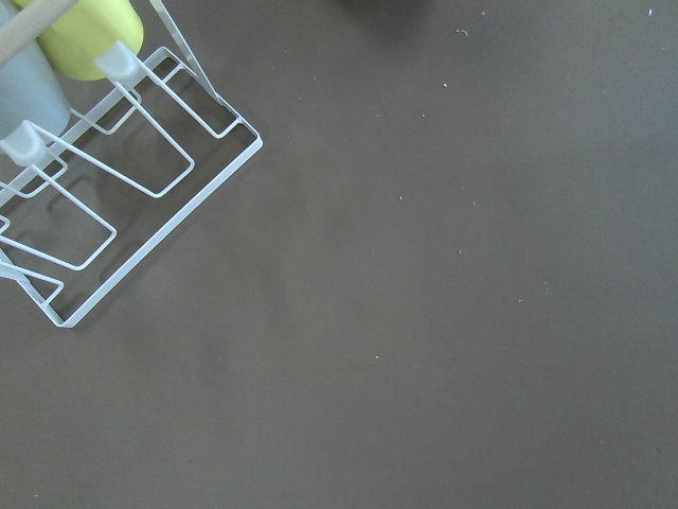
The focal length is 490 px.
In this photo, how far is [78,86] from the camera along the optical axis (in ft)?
1.58

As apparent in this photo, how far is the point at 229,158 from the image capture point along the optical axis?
0.45m

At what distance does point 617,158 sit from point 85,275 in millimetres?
468

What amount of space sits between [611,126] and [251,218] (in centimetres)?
31.6

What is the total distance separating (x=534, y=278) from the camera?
15.48 inches

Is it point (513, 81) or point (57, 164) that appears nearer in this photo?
point (513, 81)

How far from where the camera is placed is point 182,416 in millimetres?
400

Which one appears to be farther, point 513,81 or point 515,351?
point 513,81

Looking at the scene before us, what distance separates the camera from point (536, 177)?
1.348 ft

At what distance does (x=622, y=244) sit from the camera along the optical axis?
393 mm

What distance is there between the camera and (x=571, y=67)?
429 mm

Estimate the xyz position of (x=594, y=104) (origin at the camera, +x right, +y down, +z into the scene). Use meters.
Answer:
(0.218, -0.131, 0.420)

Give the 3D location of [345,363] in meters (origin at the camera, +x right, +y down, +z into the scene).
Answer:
(0.005, 0.085, 0.394)

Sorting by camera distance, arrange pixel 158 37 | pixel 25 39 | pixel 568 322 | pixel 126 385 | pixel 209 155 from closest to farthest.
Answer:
pixel 25 39 < pixel 568 322 < pixel 126 385 < pixel 209 155 < pixel 158 37

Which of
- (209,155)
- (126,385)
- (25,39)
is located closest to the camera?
(25,39)

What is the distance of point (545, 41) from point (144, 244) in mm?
398

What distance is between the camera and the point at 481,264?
400 mm

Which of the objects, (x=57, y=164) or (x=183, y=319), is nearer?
(x=183, y=319)

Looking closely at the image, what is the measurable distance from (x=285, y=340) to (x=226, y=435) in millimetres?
87

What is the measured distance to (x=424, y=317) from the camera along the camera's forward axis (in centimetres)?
39.6

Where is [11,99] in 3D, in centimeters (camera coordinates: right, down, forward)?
(-22.1, -10.6, 32.9)

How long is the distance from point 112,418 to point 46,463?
6.6cm

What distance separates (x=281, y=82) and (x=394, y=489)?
36.0 centimetres
